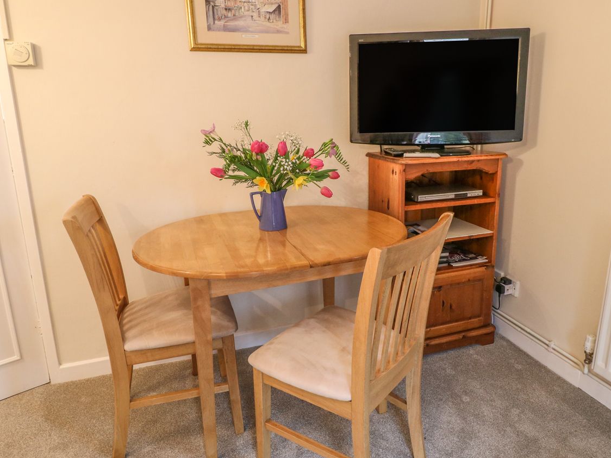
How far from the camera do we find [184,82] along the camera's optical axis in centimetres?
207

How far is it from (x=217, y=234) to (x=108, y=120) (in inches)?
28.8

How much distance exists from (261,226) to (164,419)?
2.94 ft

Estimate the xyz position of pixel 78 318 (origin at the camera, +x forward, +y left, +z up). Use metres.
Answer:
(2.19, 1.05, -0.41)

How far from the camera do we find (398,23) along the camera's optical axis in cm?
228

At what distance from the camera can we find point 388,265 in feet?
3.70

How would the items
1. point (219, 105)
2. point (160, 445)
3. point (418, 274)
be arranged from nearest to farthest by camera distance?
point (418, 274) → point (160, 445) → point (219, 105)

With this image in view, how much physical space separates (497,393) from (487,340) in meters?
0.43

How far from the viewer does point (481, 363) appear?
7.24ft

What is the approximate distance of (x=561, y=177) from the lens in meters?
2.00

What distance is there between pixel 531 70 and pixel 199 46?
1583mm

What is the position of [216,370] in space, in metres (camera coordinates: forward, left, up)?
(2.26, 0.43, -0.69)

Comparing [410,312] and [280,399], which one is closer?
[410,312]

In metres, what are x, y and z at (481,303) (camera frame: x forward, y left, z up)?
(2.33, -0.93, -0.39)

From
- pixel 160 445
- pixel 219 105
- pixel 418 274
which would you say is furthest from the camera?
pixel 219 105

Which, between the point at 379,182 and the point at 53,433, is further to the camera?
the point at 379,182

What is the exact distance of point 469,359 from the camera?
2241 mm

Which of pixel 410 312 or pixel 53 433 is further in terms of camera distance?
pixel 53 433

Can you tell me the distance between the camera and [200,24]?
79.6 inches

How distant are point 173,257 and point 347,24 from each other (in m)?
1.45

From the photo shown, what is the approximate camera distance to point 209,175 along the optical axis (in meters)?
2.19

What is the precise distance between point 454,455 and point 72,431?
150 centimetres

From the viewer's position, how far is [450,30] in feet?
6.92
